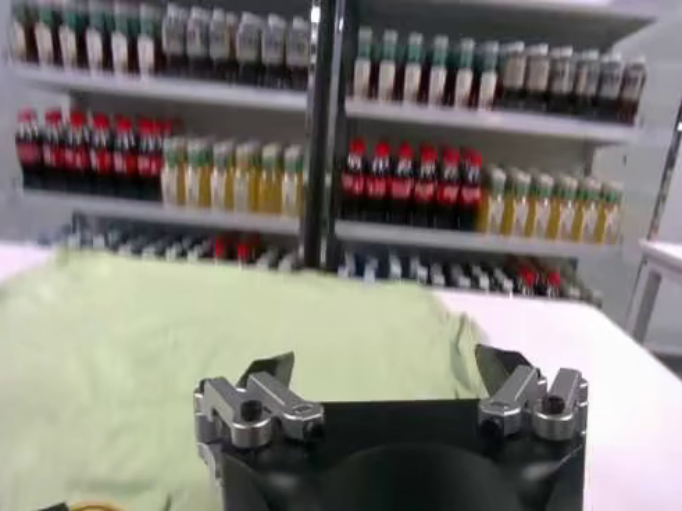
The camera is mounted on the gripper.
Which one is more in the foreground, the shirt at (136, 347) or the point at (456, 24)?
Looks like the shirt at (136, 347).

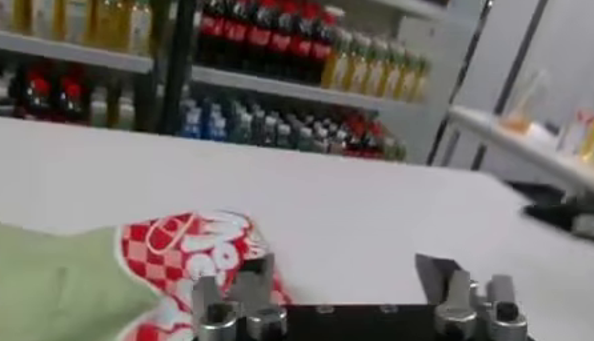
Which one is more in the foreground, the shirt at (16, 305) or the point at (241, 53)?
Looks like the shirt at (16, 305).

